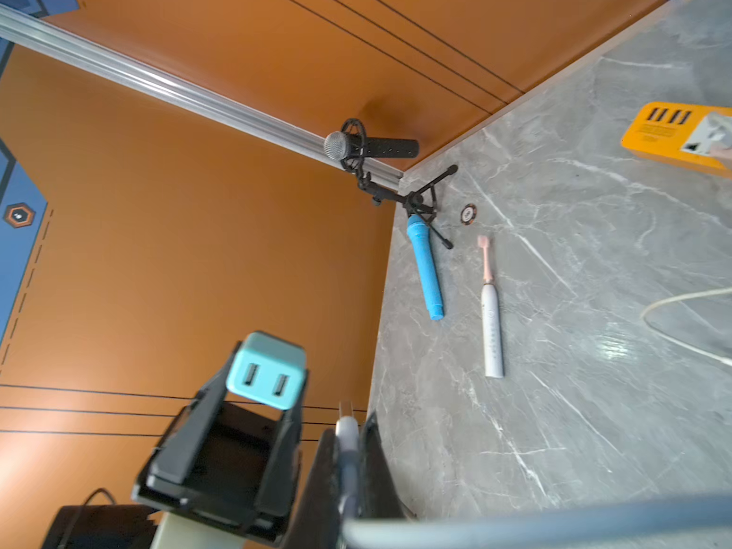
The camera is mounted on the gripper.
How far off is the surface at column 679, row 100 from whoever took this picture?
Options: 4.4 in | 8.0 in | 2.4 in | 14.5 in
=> 14.5 in
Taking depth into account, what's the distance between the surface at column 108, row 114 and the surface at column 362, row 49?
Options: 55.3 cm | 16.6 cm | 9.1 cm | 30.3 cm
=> 55.3 cm
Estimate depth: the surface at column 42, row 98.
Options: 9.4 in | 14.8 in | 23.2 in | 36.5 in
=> 23.2 in
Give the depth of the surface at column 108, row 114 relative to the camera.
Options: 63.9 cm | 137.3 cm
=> 63.9 cm
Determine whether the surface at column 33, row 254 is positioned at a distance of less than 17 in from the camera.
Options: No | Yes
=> No
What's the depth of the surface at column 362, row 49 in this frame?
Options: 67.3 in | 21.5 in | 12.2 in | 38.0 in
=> 21.5 in
